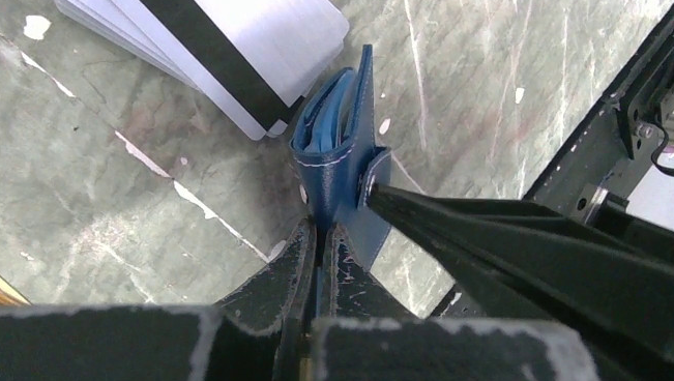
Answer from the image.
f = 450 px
Q: From the viewpoint of this shot, is point (x=402, y=269) under 40 cm away? Return a boolean.
A: True
Q: Camera distance of point (x=514, y=21), in cm? Leave out the unit.
A: 25
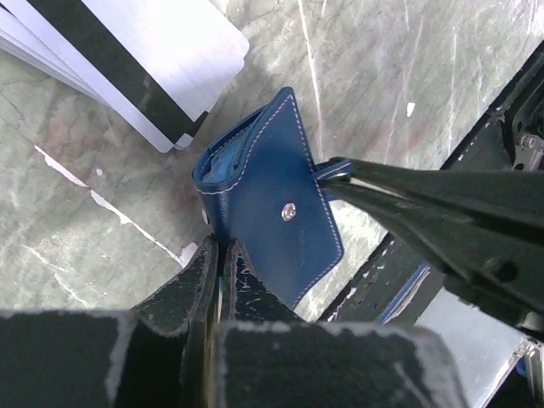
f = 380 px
Q: From the viewpoint of this shot, is point (x=461, y=61) under 70 cm away? Return a boolean.
A: True
Q: Camera distance of point (x=240, y=231), in cm? Leave out the unit.
A: 15
